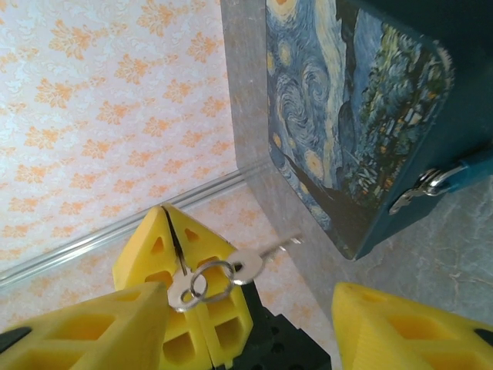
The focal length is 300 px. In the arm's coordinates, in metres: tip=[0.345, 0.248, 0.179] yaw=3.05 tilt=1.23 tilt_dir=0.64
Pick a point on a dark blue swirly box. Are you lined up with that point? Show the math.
Dark blue swirly box: at (347, 108)
Going straight down, the gripper lands at: (465, 186)
Gap right in the picture ≈ -0.061 m
Gap up in the picture ≈ -0.024 m, after correcting for the viewing angle (in raw pixels, the point is above the landing spot)
Picture right, in the arm's axes = (cos(yaw), sin(yaw)) = (cos(3.05), sin(3.05)) = (-0.996, 0.091)
Picture up, in the arm's axes = (-sin(yaw), cos(yaw)) = (-0.091, -0.996)
Move = gap right × picture right + gap up × picture up = -0.061 × (-0.996, 0.091) + (-0.024) × (-0.091, -0.996) = (0.063, 0.018) m
Goal = tip + move = (0.345, 0.248) + (0.063, 0.018) = (0.408, 0.266) m
Distance to move = √(0.063² + 0.018²) = 0.066 m
Lined up (within 0.02 m)? 0.066 ≥ 0.02, so no
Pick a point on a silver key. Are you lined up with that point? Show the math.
Silver key: at (182, 287)
Going straight down, the gripper lands at: (465, 186)
Gap right in the picture ≈ -0.014 m
Gap up in the picture ≈ -0.015 m
Picture right, in the arm's axes = (cos(yaw), sin(yaw)) = (cos(3.05), sin(3.05)) = (-0.996, 0.091)
Picture up, in the arm's axes = (-sin(yaw), cos(yaw)) = (-0.091, -0.996)
Move = gap right × picture right + gap up × picture up = -0.014 × (-0.996, 0.091) + (-0.015) × (-0.091, -0.996) = (0.015, 0.014) m
Goal = tip + move = (0.345, 0.248) + (0.015, 0.014) = (0.360, 0.262) m
Distance to move = √(0.015² + 0.014²) = 0.021 m
Lined up (within 0.02 m)? 0.021 ≥ 0.02, so no
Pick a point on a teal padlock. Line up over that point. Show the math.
Teal padlock: at (471, 164)
Going straight down, the gripper lands at: (465, 186)
Gap right in the picture ≈ -0.011 m
Gap up in the picture ≈ -0.042 m, after correcting for the viewing angle (in raw pixels, the point is above the landing spot)
Picture right, in the arm's axes = (cos(yaw), sin(yaw)) = (cos(3.05), sin(3.05)) = (-0.996, 0.091)
Picture up, in the arm's axes = (-sin(yaw), cos(yaw)) = (-0.091, -0.996)
Move = gap right × picture right + gap up × picture up = -0.011 × (-0.996, 0.091) + (-0.042) × (-0.091, -0.996) = (0.015, 0.041) m
Goal = tip + move = (0.345, 0.248) + (0.015, 0.041) = (0.360, 0.289) m
Distance to move = √(0.015² + 0.041²) = 0.044 m
Lined up to begin with (within 0.02 m)? 0.044 ≥ 0.02, so no
